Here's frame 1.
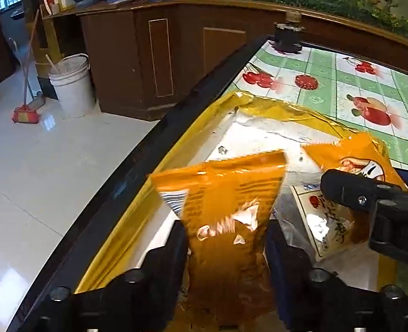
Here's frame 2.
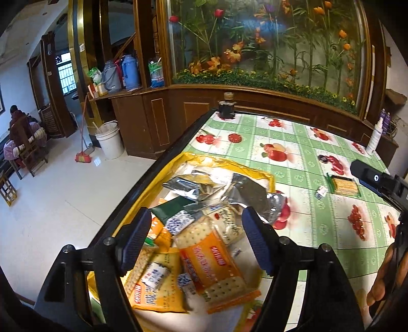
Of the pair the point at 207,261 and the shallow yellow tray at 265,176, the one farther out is the shallow yellow tray at 265,176.
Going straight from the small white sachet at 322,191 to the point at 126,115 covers 1.570 metres.
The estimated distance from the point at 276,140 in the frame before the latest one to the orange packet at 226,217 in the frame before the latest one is 0.188 metres.
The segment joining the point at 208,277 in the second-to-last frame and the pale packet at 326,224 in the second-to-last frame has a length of 0.098 metres.
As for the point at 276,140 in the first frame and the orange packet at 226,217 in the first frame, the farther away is the point at 276,140 in the first frame.
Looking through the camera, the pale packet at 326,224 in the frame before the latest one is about 0.158 metres away.
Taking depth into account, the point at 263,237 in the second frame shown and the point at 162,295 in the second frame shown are 0.147 metres apart.
